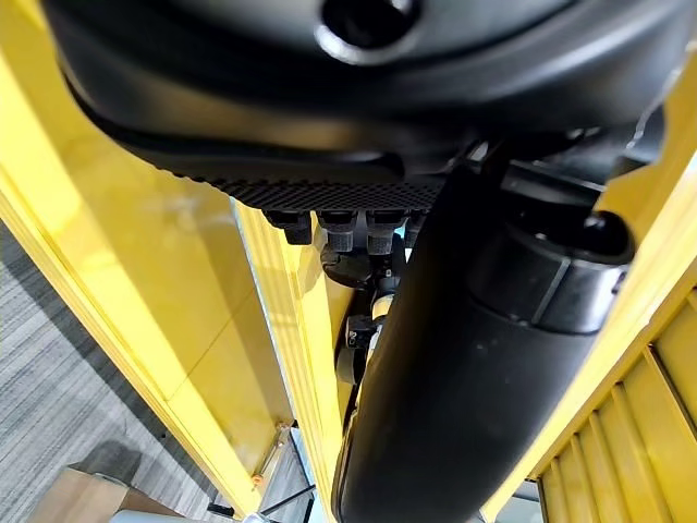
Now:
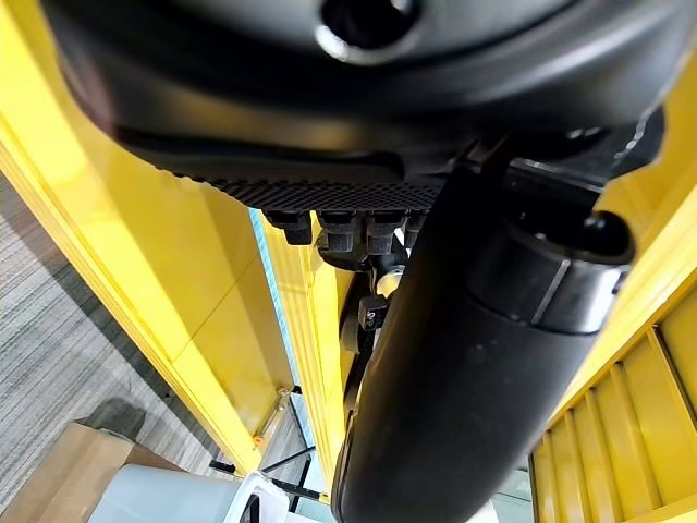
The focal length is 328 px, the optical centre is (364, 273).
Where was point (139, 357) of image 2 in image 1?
[135, 398]
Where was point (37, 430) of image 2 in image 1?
[30, 477]
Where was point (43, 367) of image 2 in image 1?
[37, 411]
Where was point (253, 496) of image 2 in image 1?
out of view
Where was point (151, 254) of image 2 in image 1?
[148, 293]
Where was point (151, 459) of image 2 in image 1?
[147, 504]
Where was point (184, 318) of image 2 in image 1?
[180, 356]
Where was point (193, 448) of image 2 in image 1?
[190, 491]
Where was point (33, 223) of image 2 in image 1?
[32, 269]
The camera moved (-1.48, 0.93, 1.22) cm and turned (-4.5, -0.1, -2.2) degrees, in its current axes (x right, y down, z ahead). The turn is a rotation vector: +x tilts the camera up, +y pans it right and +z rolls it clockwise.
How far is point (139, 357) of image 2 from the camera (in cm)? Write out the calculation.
In image 1: (135, 398)
Lens distortion: small
With the camera's turn undone = (135, 398) rotated by (4.5, 0.1, 2.2) degrees = (138, 361)
Shift in y = 361 - 357 = 4 px, too small to triangulate
Depth by eye: about 86.9 cm
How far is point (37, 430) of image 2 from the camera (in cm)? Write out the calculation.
In image 1: (30, 477)
Lens distortion: too large to triangulate
Depth by eye: about 66.1 cm
